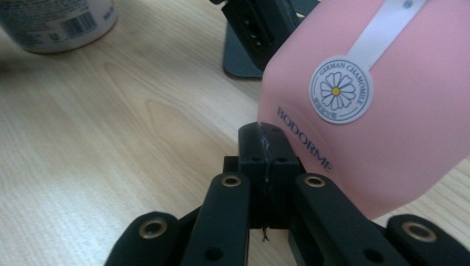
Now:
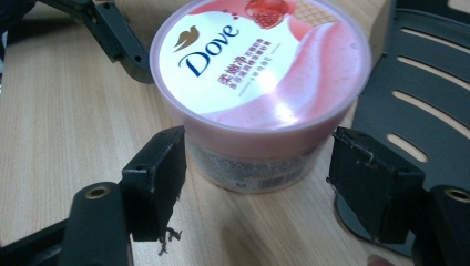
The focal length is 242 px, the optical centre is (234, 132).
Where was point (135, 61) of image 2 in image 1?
moved
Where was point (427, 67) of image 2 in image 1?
out of view
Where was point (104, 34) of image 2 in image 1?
moved
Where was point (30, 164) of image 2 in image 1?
out of view
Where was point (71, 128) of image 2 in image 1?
out of view
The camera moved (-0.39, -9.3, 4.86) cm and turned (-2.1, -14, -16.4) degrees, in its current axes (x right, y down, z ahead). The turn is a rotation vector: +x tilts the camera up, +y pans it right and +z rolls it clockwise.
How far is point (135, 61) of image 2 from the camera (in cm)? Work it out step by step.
Same point in image 1: it moved, so can't triangulate
Depth by eye ≈ 11.6 cm
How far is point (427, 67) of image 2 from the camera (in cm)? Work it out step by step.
Same point in image 1: out of view, so can't triangulate
Depth by eye ≈ 19.2 cm
